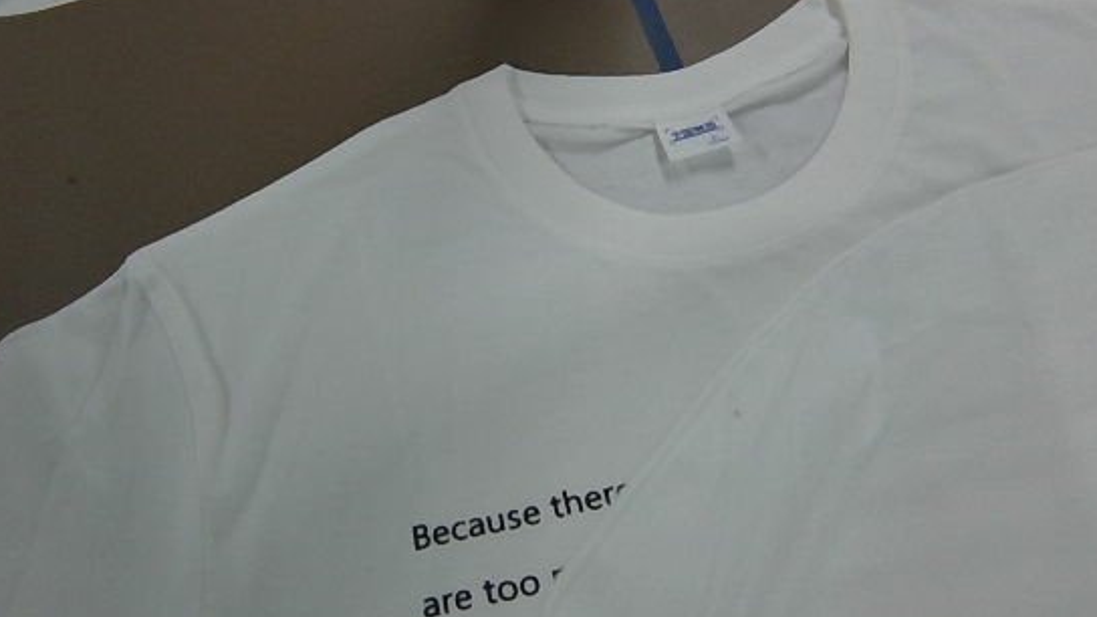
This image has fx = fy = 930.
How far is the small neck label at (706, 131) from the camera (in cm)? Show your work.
Actual size ~ 3.0 cm
Endpoints: (661, 143), (732, 125)
Size in the image = sqrt((732 - 661)**2 + (143 - 125)**2) = 73 px
Depth = focal length * actual size / size in the image = 930 * 3.0 / 73 = 38.2 cm
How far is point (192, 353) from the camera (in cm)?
37.3
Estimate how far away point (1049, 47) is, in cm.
39.5
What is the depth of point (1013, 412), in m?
0.322
